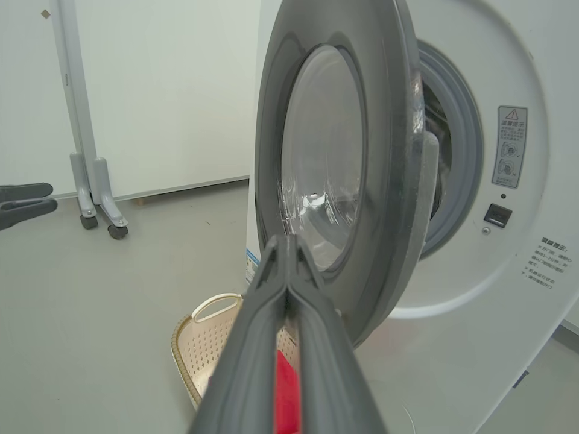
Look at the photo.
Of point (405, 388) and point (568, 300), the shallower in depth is point (568, 300).
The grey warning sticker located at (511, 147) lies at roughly 26 centimetres from the camera.
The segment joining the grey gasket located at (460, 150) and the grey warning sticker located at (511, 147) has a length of 4 centimetres.
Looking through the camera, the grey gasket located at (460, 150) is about 30 centimetres away.
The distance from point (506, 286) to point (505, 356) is 7 centimetres.
